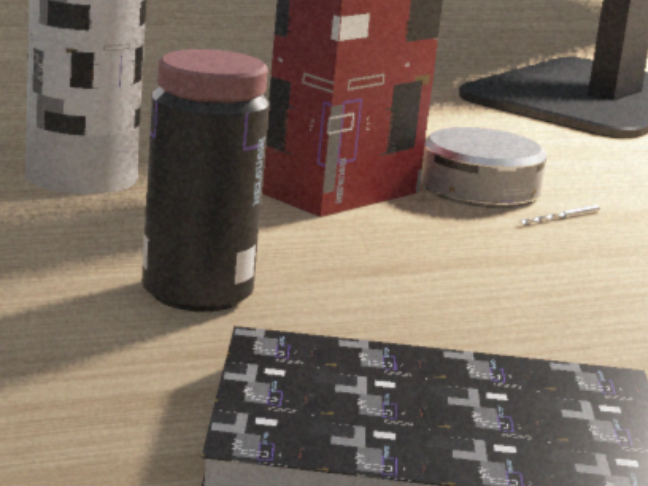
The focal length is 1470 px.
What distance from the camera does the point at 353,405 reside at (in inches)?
25.68

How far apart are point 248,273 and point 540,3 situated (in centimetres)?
105.0

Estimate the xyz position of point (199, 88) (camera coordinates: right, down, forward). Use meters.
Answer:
(-0.063, -0.079, 0.744)

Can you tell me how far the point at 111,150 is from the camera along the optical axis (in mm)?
953

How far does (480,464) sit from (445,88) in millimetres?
744

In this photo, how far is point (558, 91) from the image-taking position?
4.272ft

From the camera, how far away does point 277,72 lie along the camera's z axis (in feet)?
3.14

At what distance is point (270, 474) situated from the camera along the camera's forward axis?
0.60m

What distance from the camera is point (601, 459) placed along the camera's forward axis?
62.8 centimetres

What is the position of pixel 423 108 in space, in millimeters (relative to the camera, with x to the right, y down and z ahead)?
(67, -91, 998)

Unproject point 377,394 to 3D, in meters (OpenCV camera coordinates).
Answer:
(0.024, 0.068, 0.665)

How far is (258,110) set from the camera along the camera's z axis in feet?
2.49

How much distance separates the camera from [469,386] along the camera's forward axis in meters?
0.68

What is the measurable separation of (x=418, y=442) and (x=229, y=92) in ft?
0.72

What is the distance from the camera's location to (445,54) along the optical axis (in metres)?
1.45
